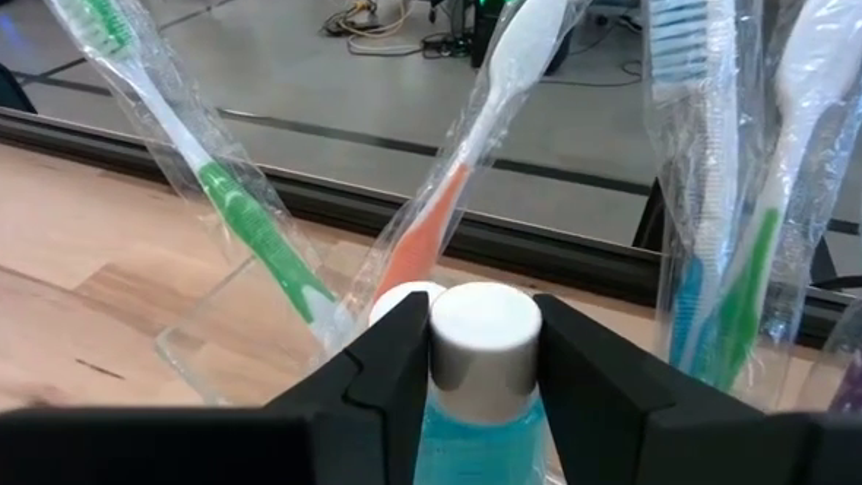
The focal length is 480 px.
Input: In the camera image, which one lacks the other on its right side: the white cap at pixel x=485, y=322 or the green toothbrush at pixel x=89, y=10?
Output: The white cap
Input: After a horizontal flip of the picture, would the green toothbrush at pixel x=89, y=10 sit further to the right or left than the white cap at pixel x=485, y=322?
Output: Right
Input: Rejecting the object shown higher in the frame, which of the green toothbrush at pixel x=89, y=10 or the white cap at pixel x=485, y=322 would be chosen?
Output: The white cap
